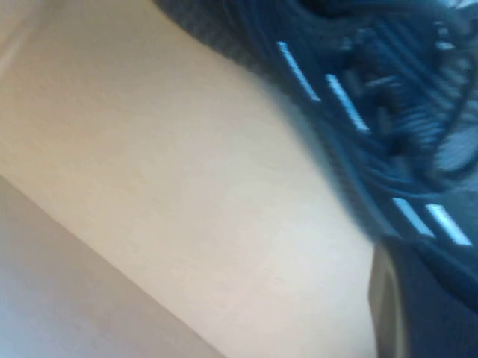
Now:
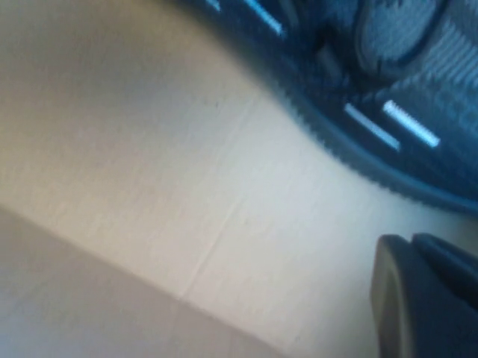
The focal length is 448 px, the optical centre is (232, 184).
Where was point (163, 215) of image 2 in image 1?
[200, 253]
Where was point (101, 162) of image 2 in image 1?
[154, 196]
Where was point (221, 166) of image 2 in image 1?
[258, 219]
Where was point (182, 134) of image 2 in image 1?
[230, 185]
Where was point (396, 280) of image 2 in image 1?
on the gripper
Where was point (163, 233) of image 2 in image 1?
[196, 269]
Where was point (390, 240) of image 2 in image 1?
on the gripper
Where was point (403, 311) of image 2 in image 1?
on the gripper
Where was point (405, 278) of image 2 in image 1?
on the gripper
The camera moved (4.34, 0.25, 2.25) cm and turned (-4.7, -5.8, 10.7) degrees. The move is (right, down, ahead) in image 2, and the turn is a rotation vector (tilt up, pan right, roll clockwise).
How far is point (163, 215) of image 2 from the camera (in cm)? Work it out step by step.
Match in image 1: (200, 253)
Lens distortion: small
With the camera's turn undone = (200, 253) rotated by (4.7, 5.8, -10.7) degrees = (255, 216)
Disparity in x = 255 - 163 = 92 px
Pixels from centre = 255 - 232 = 23 px
Depth = (focal length · move right - pixels from centre · move ahead) / disparity = (448 · 4.34 - 23 · 2.25) / 92 = (1944.32 - 51.75) / 92 = 1892.57 / 92 = 20.6 cm
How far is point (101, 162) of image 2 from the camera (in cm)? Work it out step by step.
Match in image 1: (154, 196)
Lens distortion: small
With the camera's turn undone = (154, 196) rotated by (4.7, 5.8, -10.7) degrees = (200, 169)
Disparity in x = 200 - 101 = 99 px
Pixels from centre = 200 - 232 = -32 px
Depth = (focal length · move right - pixels from centre · move ahead) / disparity = (448 · 4.34 - (-32) · 2.25) / 99 = (1944.32 - (-72)) / 99 = 2016.32 / 99 = 20.4 cm
